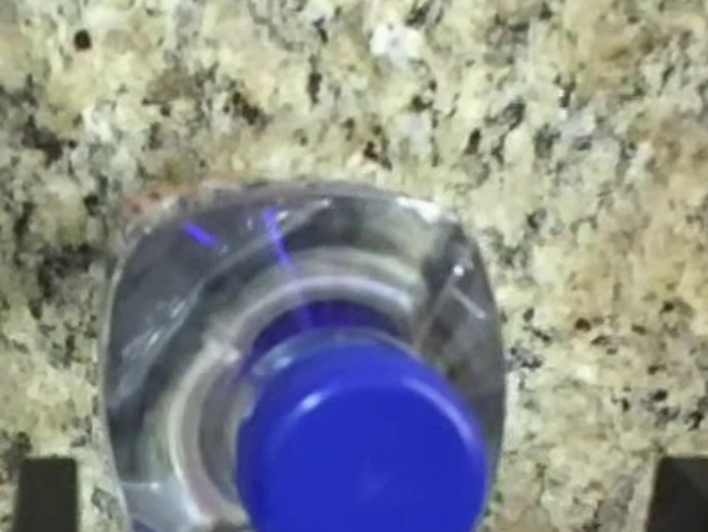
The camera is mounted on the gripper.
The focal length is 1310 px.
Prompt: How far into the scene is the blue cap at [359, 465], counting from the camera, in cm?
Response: 15cm

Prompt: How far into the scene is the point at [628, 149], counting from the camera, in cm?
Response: 35cm

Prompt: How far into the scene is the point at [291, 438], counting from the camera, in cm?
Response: 15cm

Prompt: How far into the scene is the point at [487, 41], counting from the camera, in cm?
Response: 34cm

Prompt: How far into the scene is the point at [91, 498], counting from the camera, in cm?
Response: 33cm

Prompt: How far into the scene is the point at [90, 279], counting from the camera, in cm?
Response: 33cm

